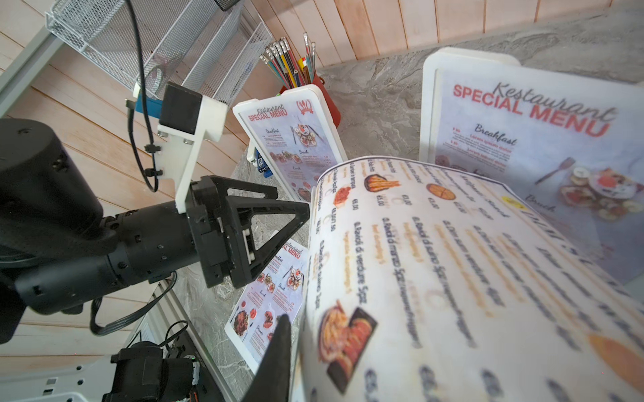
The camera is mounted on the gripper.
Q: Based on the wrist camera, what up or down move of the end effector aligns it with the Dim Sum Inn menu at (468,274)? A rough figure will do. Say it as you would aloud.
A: Two centimetres up.
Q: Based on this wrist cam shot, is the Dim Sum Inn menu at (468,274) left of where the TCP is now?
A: No.
